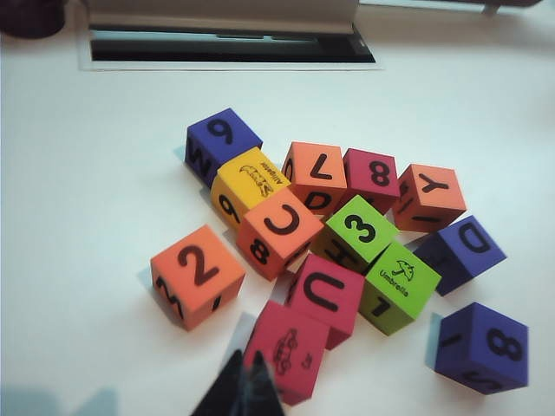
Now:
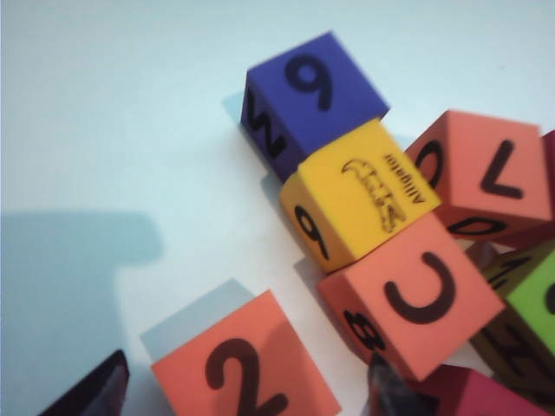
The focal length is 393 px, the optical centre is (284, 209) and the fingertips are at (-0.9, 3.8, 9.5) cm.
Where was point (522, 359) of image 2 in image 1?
[343, 258]
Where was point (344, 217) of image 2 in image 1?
[242, 191]
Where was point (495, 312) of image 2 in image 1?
[319, 228]
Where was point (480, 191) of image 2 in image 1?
[310, 177]
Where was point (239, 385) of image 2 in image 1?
[195, 264]
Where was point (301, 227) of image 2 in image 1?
[223, 209]
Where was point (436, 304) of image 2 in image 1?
[290, 226]
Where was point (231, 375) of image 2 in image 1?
[190, 260]
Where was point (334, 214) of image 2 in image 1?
[237, 190]
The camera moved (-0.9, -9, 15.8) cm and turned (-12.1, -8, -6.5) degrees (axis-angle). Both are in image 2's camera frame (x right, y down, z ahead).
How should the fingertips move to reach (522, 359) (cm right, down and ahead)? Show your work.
Match in image 1: (343, 258)
Lens distortion: small
Without the rotation = (343, 258) rotated by (12.1, 8, 6.5) degrees = (399, 185)
Disparity in y = 185 − 359 = -174 px
Pixels from centre = 185 − 209 = -24 px
Depth = (focal length × move down − pixels from centre × move ahead) ÷ disparity = (393 × (-9) − (-24) × 15.8) ÷ (-174) = (-3537 − (-379.2)) ÷ (-174) = -3157.8 ÷ (-174) = 18.1 cm
Right of the camera = (x − centre x) × depth ÷ focal length = (522 − 284) × 18.1 ÷ 393 = 11.0 cm
Down from the camera = (y − centre y) × depth ÷ focal length = (359 − 209) × 18.1 ÷ 393 = 6.9 cm
From the fingertips = (right, down, depth) − fingertips = (11.0, 6.9, 18.1) − (-0.9, 3.8, 9.5) = (11.9, 3.1, 8.6) cm
Between the fingers? no
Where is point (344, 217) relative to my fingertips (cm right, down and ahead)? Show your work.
Match in image 1: (242, 191)
Lens distortion: small
Without the rotation = (242, 191) rotated by (12.1, 8, 6.5) degrees = (304, 104)
Disparity in y = 104 − 217 = -113 px
Pixels from centre = 104 − 209 = -105 px
Depth = (focal length × move down − pixels from centre × move ahead) ÷ disparity = (393 × (-9) − (-105) × 15.8) ÷ (-113) = (-3537 − (-1659)) ÷ (-113) = -1878 ÷ (-113) = 16.6 cm
Right of the camera = (x − centre x) × depth ÷ focal length = (344 − 284) × 16.6 ÷ 393 = 2.5 cm
Down from the camera = (y − centre y) × depth ÷ focal length = (217 − 209) × 16.6 ÷ 393 = 0.3 cm
From the fingertips = (right, down, depth) − fingertips = (2.5, 0.3, 16.6) − (-0.9, 3.8, 9.5) = (3.4, -3.5, 7.1) cm
Between the fingers? no
